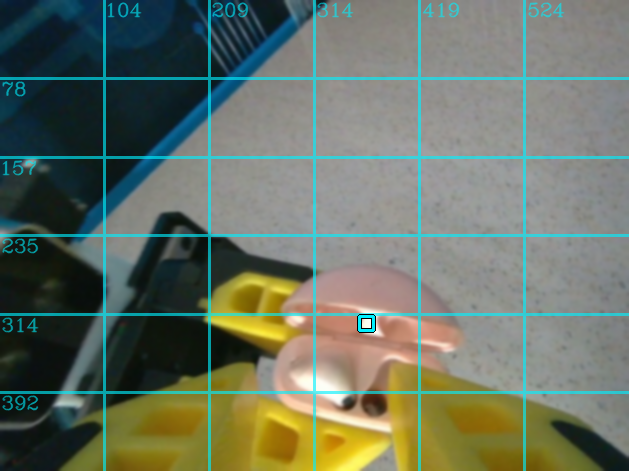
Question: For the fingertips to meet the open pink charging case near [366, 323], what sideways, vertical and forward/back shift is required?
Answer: Right: 0.5 inches, up: 0.3 inches and forward: 0.5 inches

